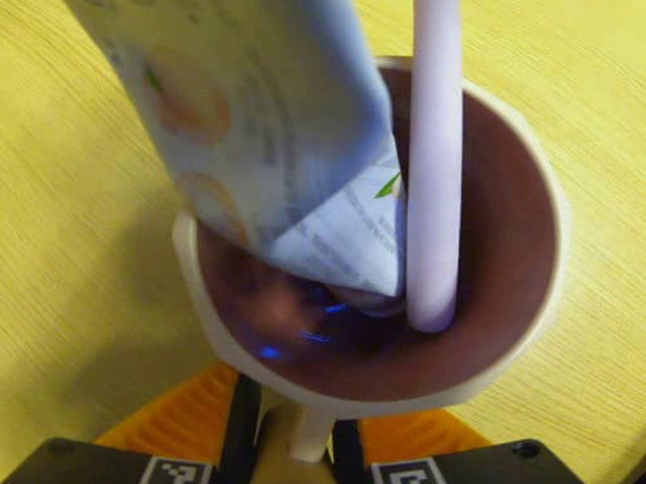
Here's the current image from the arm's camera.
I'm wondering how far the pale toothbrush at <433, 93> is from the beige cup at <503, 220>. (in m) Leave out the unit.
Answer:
0.039
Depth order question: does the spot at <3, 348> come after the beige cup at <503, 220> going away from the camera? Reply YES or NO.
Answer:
YES
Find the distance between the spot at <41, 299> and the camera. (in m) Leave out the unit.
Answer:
0.160
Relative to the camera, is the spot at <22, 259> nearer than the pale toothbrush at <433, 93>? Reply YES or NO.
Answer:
NO
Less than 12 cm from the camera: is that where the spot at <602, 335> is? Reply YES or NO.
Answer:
NO
